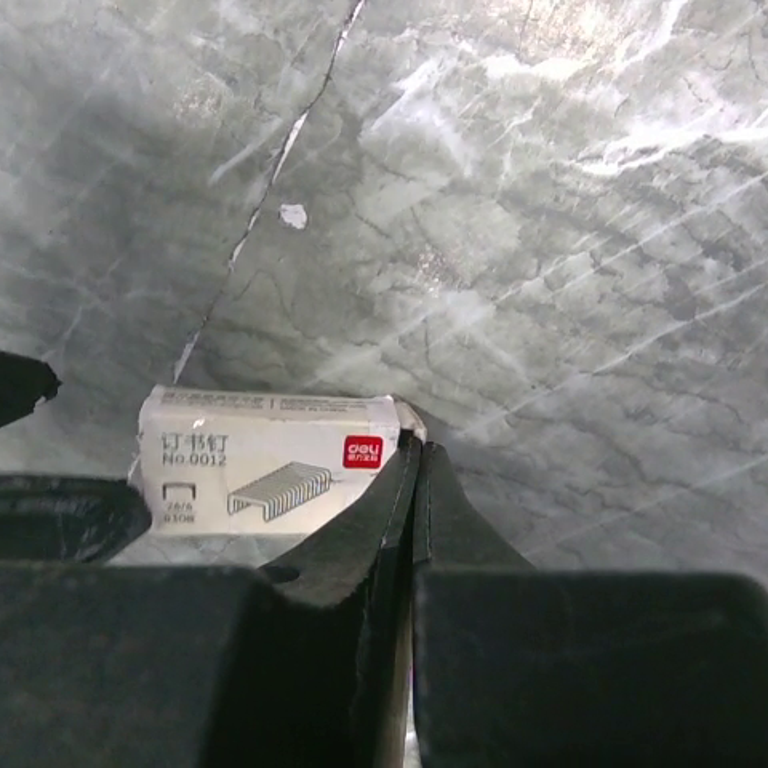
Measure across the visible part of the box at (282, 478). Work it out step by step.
True span ≈ 3.2 cm
Edges: (282, 396), (282, 533)
Span in pixels = 533 − 396 = 137 px
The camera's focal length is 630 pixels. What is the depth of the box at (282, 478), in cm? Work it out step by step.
Depth = focal length × true span ÷ span in pixels = 630 × 3.2 ÷ 137 = 14.7 cm
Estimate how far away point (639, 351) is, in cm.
13.4
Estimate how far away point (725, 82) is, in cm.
11.4
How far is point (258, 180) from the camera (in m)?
0.15
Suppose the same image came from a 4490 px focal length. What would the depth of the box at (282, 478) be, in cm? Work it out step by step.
Depth = focal length × true span ÷ span in pixels = 4490 × 3.2 ÷ 137 = 104.9 cm
